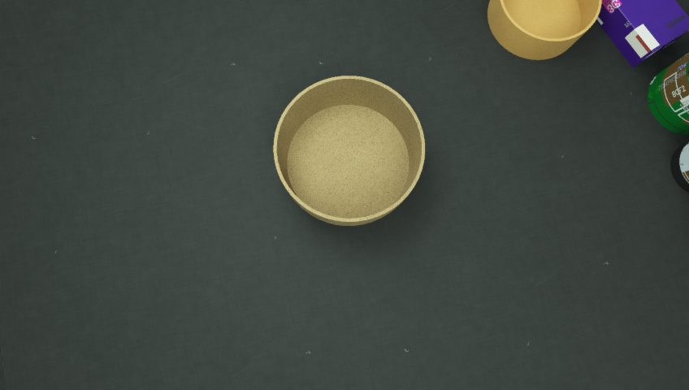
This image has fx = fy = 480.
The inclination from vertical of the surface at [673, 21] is 90 deg.
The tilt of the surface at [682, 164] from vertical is 1 deg.
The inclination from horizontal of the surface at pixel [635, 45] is 90 deg.
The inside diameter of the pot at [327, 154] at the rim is 14.3 centimeters.
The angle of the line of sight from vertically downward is 11 deg.
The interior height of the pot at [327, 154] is 6.0 centimeters.
